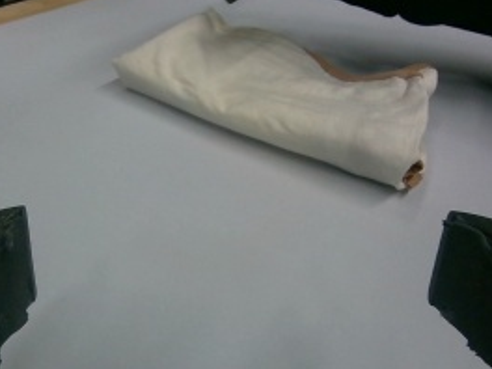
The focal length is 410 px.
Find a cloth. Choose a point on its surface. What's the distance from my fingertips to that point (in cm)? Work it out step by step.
Where the fingertips would meet: at (228, 235), depth ≈ 11.4 cm
Cloth: at (284, 88), depth ≈ 28.8 cm
Ahead = object depth - fingertip depth = 28.8 - 11.4 = 17.4 cm
Right of the fingertips ≈ 5.5 cm
Down from the fingertips ≈ -9.3 cm
Straight-line distance = √(ahead² + right² + down²) = √(17.4² + 5.5² + (-9.3)²) = 20.5 cm
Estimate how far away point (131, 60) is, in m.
0.301
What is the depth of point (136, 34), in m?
0.395
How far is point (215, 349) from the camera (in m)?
0.161
